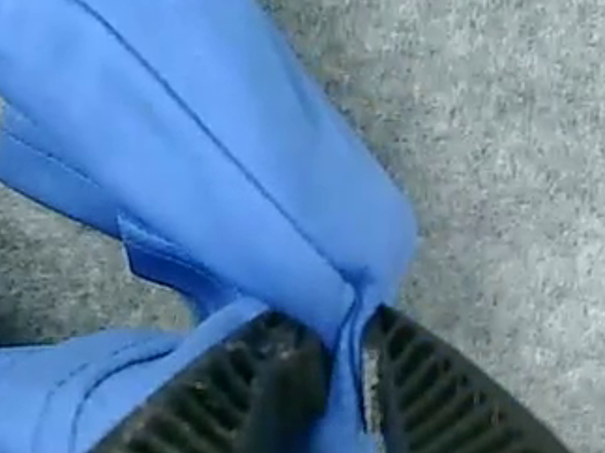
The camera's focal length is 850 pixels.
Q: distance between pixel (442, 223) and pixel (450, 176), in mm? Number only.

13

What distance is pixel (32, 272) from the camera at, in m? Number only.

0.216

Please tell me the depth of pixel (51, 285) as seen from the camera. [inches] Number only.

8.5

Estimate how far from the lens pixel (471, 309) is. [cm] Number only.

22.6

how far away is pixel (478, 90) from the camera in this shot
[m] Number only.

0.218

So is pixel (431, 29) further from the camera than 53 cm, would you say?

No

